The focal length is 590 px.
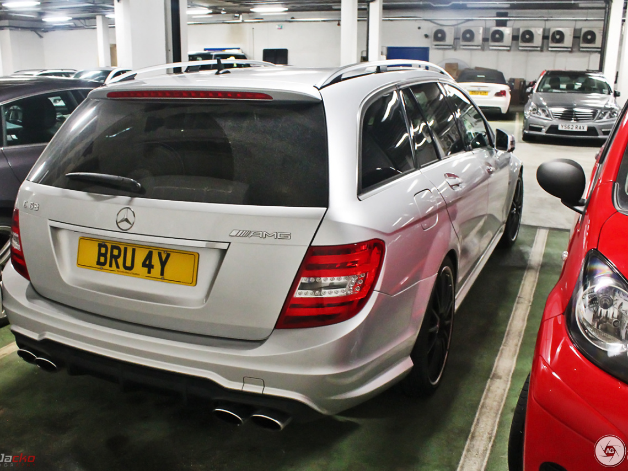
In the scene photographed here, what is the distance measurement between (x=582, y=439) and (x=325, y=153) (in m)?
1.06

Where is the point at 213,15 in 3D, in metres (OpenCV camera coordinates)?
(-4.48, -9.78, 26.16)

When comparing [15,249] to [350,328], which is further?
[15,249]

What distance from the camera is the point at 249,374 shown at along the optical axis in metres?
1.74

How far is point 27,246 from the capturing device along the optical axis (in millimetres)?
2081

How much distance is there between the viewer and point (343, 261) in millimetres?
1742

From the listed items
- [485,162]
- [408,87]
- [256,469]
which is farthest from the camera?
[485,162]

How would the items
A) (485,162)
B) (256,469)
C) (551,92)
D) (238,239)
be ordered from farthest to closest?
(551,92) > (485,162) > (256,469) > (238,239)

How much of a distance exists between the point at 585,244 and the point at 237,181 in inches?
43.0

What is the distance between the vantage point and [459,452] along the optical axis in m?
2.19

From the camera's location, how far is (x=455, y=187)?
2626mm

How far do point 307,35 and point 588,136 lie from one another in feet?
59.9

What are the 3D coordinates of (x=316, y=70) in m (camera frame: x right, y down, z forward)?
(0.01, -0.66, 2.37)

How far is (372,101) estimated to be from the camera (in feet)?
7.17

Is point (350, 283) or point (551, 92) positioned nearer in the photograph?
point (350, 283)

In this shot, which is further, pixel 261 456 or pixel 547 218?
pixel 547 218

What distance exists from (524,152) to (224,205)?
971 cm

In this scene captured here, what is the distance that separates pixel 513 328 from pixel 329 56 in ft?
81.6

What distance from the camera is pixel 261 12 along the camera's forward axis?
2524 cm

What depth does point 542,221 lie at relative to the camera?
5.65 meters

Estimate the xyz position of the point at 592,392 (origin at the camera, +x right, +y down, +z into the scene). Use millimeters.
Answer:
(683, 386, 1430)

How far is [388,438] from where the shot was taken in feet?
7.41

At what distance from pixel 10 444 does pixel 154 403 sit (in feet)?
1.78
